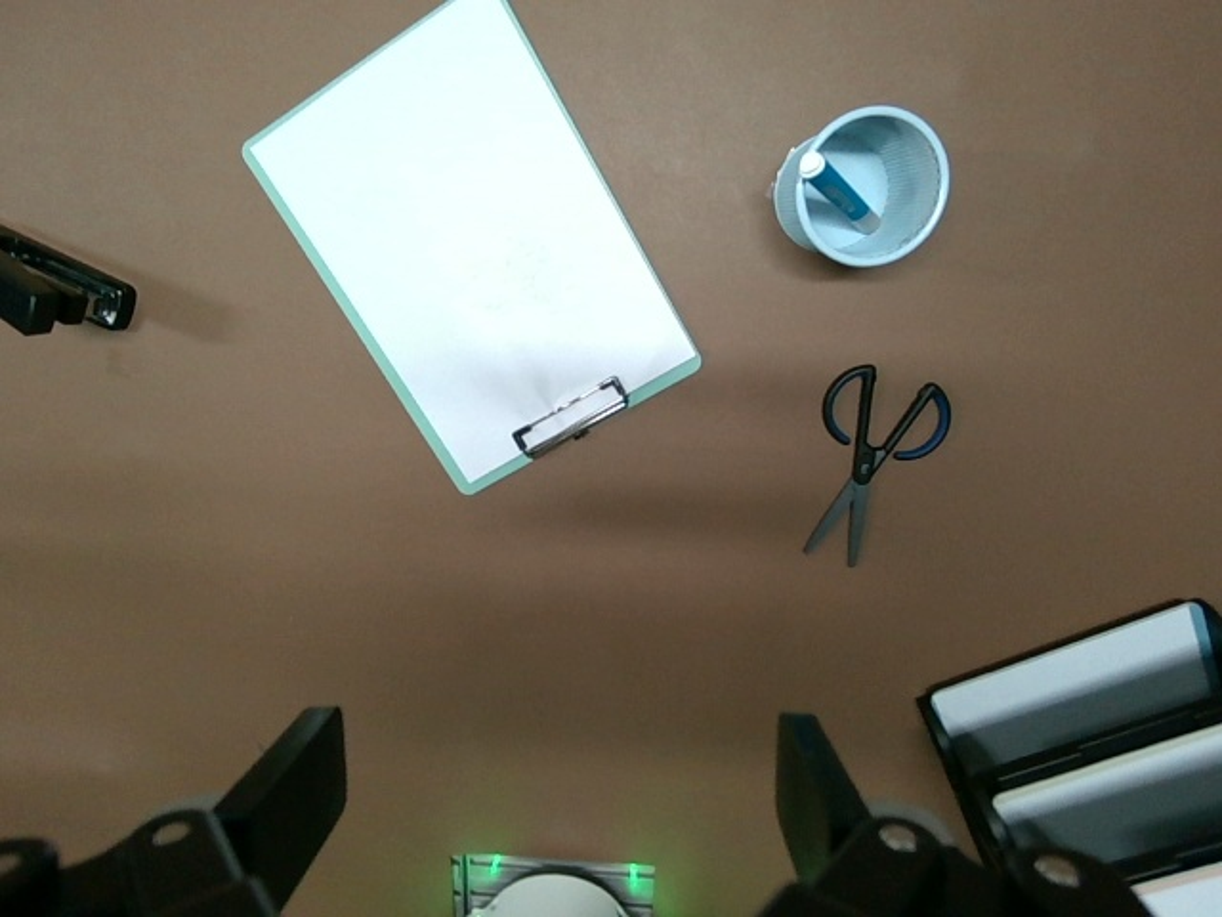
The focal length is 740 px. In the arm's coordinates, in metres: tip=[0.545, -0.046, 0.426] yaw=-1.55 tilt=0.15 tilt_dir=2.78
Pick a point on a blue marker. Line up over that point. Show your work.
Blue marker: at (816, 170)
Where the gripper would land: (627, 398)
Offset right in the image ≈ 0.113 m
Offset up in the image ≈ 0.150 m
Image right, in the arm's axes = (cos(yaw), sin(yaw)) = (cos(-1.55), sin(-1.55)) = (0.021, -1.000)
Image up, in the arm's axes = (-sin(yaw), cos(yaw)) = (1.000, 0.021)
Move = offset right × image right + offset up × image up = 0.113 × (0.021, -1.000) + 0.150 × (1.000, 0.021) = (0.152, -0.110) m
Goal = tip + move = (0.545, -0.046) + (0.152, -0.110) = (0.697, -0.156) m
Length of the move = √(0.152² + (-0.110)²) = 0.188 m
Lined up already (within 0.02 m)? 0.188 ≥ 0.02, so no
